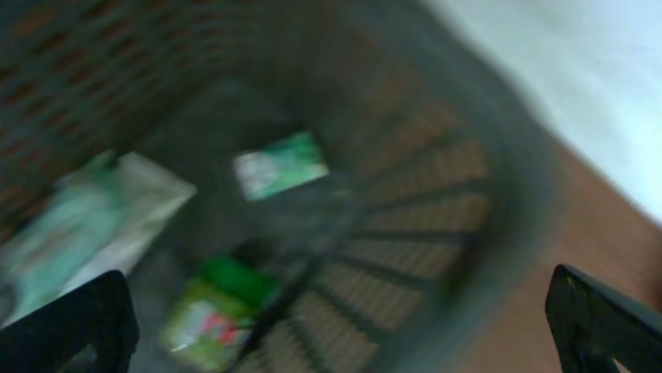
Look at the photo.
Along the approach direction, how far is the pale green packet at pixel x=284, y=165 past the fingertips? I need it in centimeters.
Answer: 29.4 centimeters
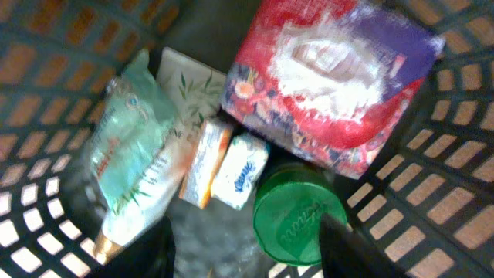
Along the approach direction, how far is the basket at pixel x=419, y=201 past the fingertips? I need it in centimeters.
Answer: 6.7 centimeters
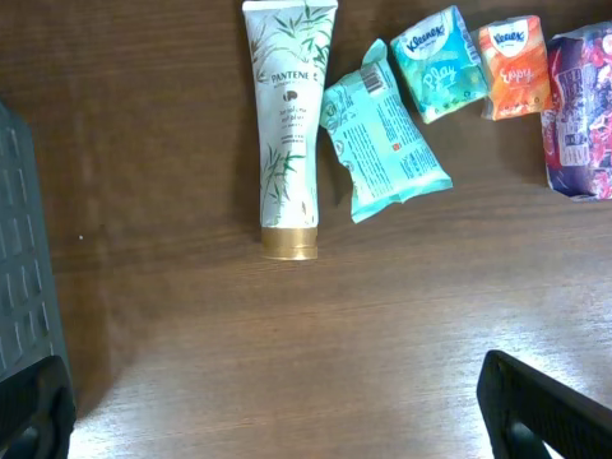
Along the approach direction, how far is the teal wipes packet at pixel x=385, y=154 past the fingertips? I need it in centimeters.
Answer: 25.0 centimeters
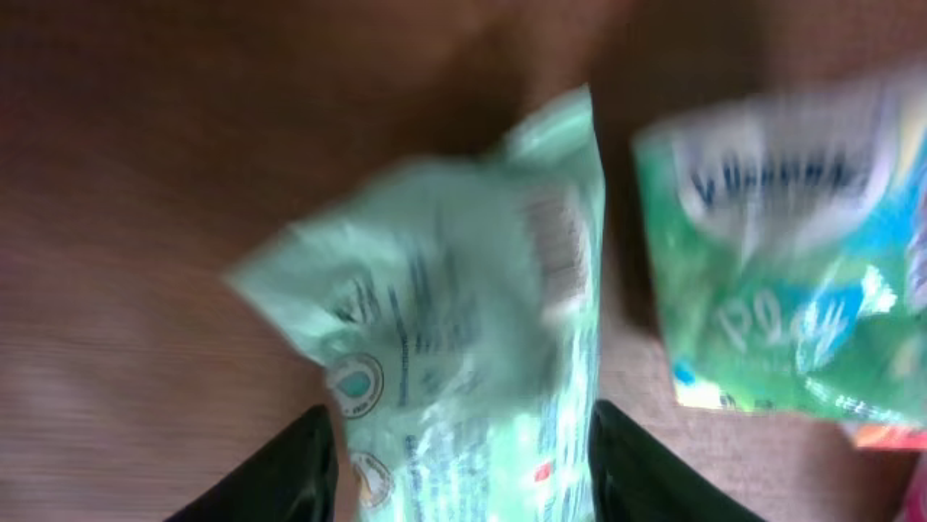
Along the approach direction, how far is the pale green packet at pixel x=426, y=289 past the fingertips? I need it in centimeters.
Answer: 1.2 centimeters
